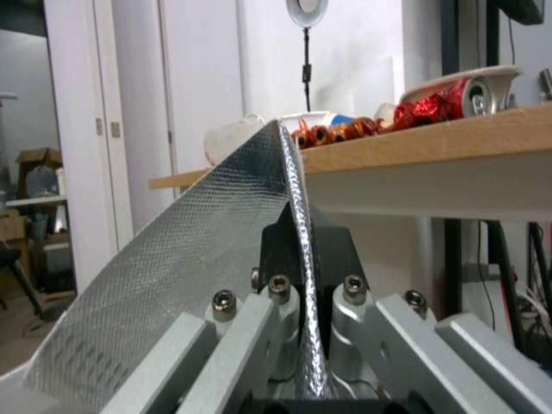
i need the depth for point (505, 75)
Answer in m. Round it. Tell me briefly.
0.4 m from the camera.

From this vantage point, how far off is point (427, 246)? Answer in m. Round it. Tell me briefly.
Somewhere near 1.0 m.

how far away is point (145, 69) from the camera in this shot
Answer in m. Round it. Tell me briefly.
1.2 m or so.

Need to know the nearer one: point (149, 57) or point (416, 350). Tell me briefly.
point (416, 350)

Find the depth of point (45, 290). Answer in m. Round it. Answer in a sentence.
I'd estimate 2.8 m.

